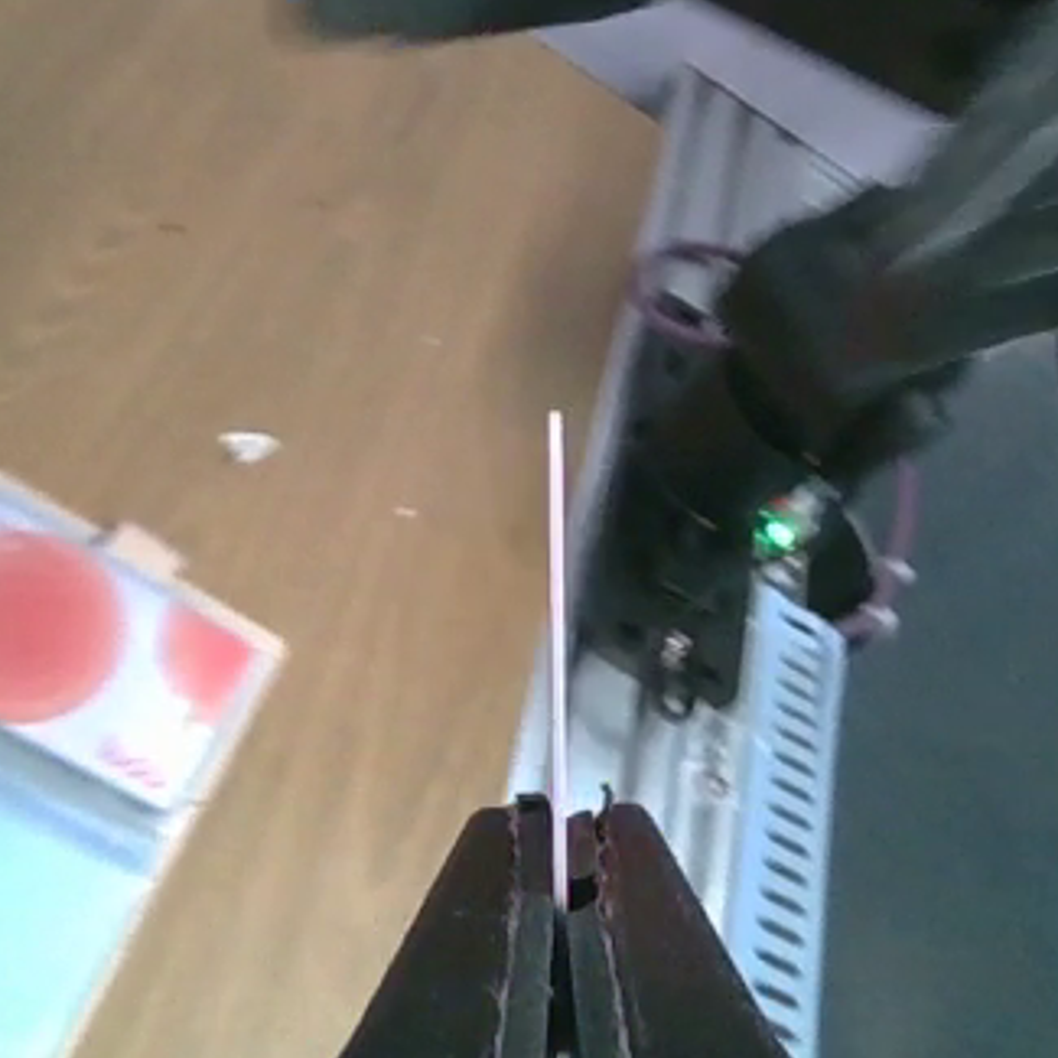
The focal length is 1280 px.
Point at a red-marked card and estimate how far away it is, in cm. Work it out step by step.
Location: (34, 633)
Opposite edges: (30, 742), (121, 569)
Size in pixels = √((121 − 30)² + (742 − 569)²) = 195 px
Real size ≈ 5.5 cm
Depth = focal length × real size ÷ size in pixels = 1280 × 5.5 ÷ 195 = 36.1 cm
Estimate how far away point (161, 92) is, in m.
0.503
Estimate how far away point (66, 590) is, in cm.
36.0
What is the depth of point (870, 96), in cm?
73.8
